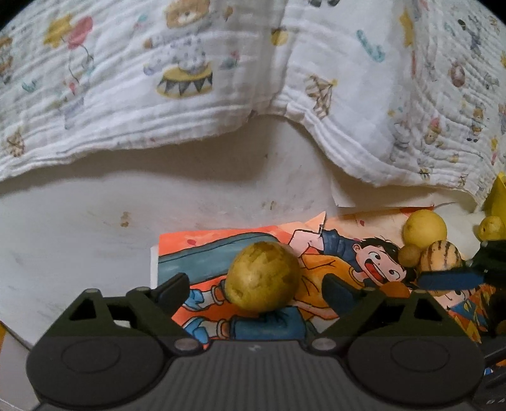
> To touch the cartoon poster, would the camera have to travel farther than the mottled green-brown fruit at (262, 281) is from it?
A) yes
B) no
A
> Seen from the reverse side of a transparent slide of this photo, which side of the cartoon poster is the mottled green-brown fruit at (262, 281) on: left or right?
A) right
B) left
A
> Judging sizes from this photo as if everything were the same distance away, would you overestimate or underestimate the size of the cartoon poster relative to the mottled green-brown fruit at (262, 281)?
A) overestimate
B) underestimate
B
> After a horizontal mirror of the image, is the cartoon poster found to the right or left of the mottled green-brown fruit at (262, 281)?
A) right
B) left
B
